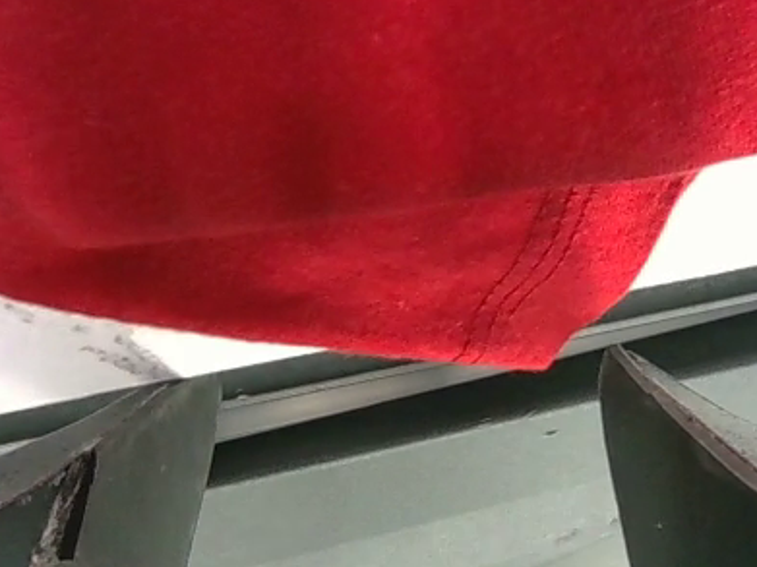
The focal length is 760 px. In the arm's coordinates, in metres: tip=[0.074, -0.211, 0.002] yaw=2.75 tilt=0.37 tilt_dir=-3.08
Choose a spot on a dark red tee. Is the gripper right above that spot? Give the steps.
Dark red tee: pixel (359, 82)
Going straight down, the gripper lands at: (401, 371)
Gap right in the picture ≈ -0.010 m
Gap up in the picture ≈ 0.072 m
Picture right, in the arm's axes = (cos(yaw), sin(yaw)) = (cos(2.75), sin(2.75)) = (-0.924, 0.382)
Picture up, in the arm's axes = (-sin(yaw), cos(yaw)) = (-0.382, -0.924)
Move = gap right · picture right + gap up · picture up = -0.010 · (-0.924, 0.382) + 0.072 · (-0.382, -0.924) = (-0.018, -0.070) m
Target = tip + move = (0.074, -0.211) + (-0.018, -0.070) = (0.056, -0.281) m
Length of the move = √((-0.018)² + (-0.070)²) = 0.072 m
Lined up (within 0.02 m)? 0.072 ≥ 0.02, so no
